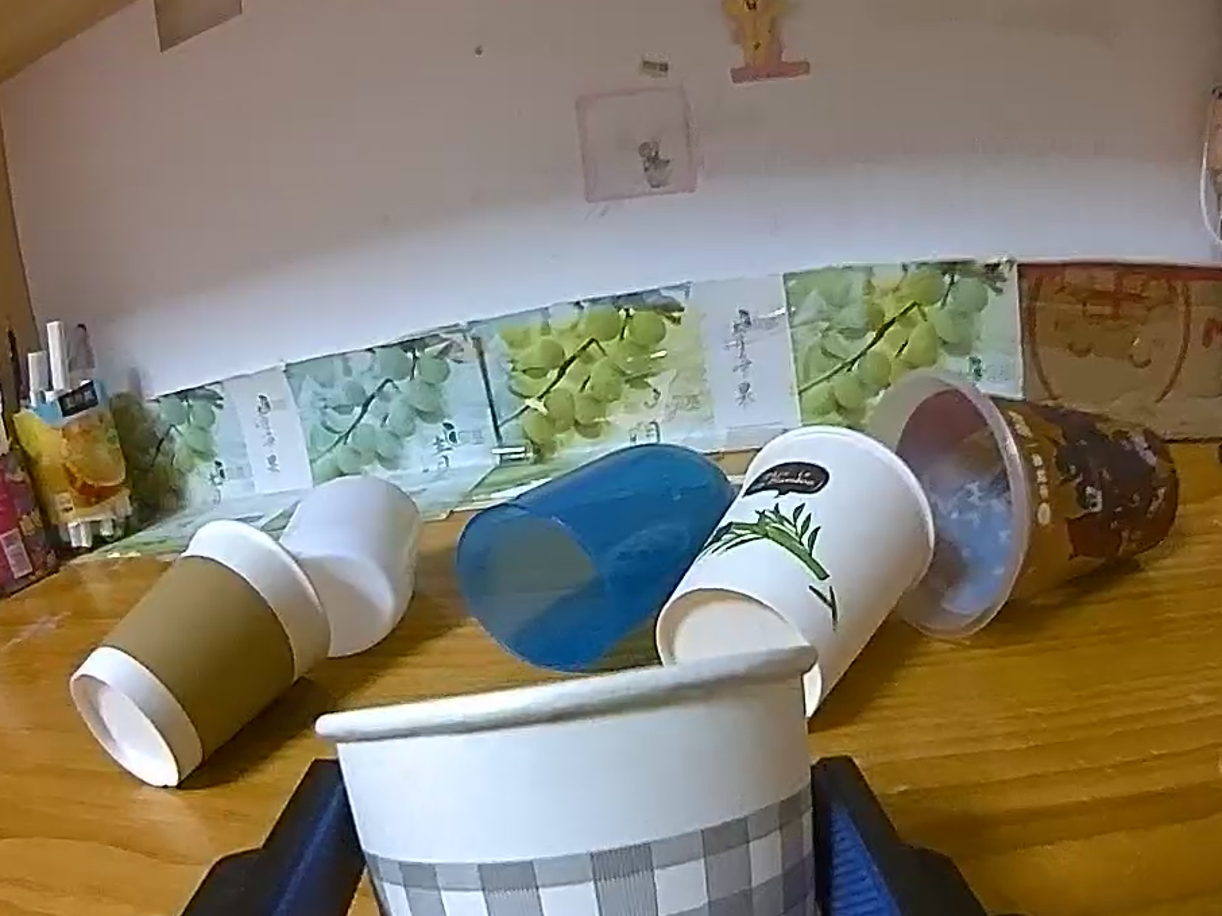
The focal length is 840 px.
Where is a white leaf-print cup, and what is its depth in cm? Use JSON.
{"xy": [803, 556], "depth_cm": 22.4}
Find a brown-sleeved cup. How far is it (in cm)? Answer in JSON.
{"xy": [196, 644], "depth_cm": 25.5}
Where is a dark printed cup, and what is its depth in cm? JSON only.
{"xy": [1045, 509], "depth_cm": 22.9}
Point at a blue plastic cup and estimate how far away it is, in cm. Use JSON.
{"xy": [587, 569], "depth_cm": 27.3}
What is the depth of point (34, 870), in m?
0.22
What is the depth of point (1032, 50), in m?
0.40
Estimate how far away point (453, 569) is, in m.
0.41
